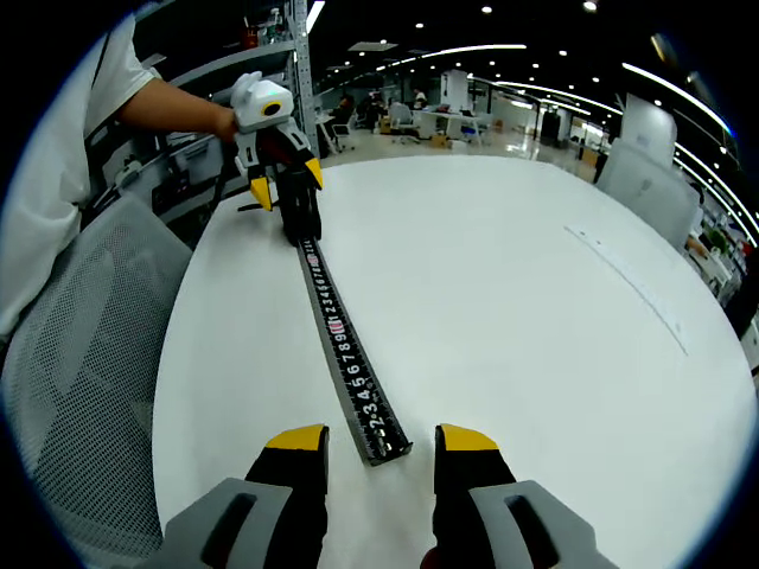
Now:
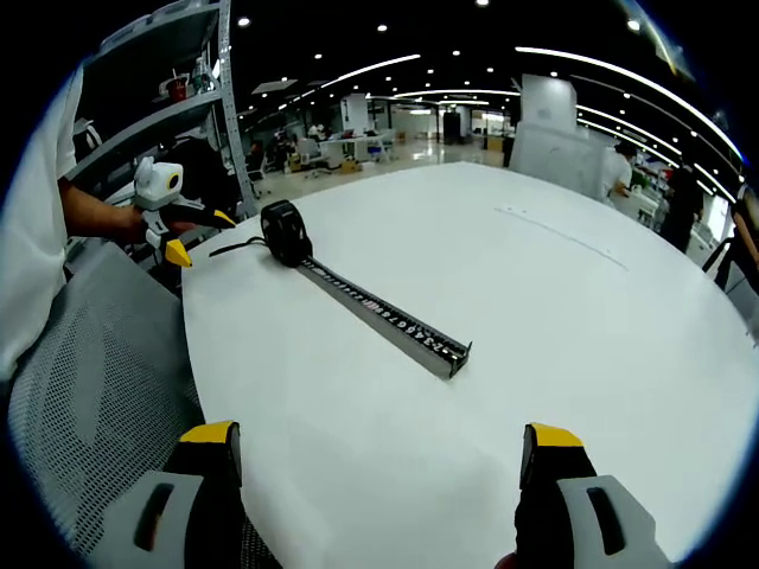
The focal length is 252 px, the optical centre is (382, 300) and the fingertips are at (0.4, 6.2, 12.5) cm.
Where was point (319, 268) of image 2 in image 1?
[316, 255]
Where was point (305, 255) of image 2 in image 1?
[310, 235]
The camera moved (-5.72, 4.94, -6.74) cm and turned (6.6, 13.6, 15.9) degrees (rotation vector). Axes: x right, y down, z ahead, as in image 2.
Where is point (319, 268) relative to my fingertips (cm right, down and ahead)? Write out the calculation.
Match in image 1: (316, 255)
Lens distortion: small
Without the rotation = (316, 255) rotated by (-6.6, -13.6, -15.9) degrees = (241, 311)
Disparity in x = 241 - 319 = -78 px
Pixels from centre = 241 - 382 = -141 px
Depth = (focal length * move right - pixels from centre * move ahead) / disparity = (252 * (-5.72) - (-141) * (-6.74)) / (-78) = (-1441.44 - 950.34) / (-78) = -2391.78 / (-78) = 30.7 cm
Right of the camera ~ -7.9 cm
Down from the camera ~ -4.0 cm
Offset = (right, down, depth) - fingertips = (-7.9, -4.0, 30.7) - (0.4, 6.2, 12.5) = (-8.3, -10.2, 18.2) cm
If I closed now, would that point be between the fingertips? no
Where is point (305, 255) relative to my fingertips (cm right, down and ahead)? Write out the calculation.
Match in image 1: (310, 235)
Lens distortion: small
Without the rotation = (310, 235) rotated by (-6.6, -13.6, -15.9) degrees = (229, 292)
Disparity in x = 229 - 305 = -76 px
Pixels from centre = 229 - 382 = -153 px
Depth = (focal length * move right - pixels from centre * move ahead) / disparity = (252 * (-5.72) - (-153) * (-6.74)) / (-76) = (-1441.44 - 1031.22) / (-76) = -2472.66 / (-76) = 32.5 cm
Right of the camera ~ -10.4 cm
Down from the camera ~ -6.1 cm
Offset = (right, down, depth) - fingertips = (-10.4, -6.1, 32.5) - (0.4, 6.2, 12.5) = (-10.8, -12.3, 20.0) cm
If I closed now, would that point be between the fingertips? no
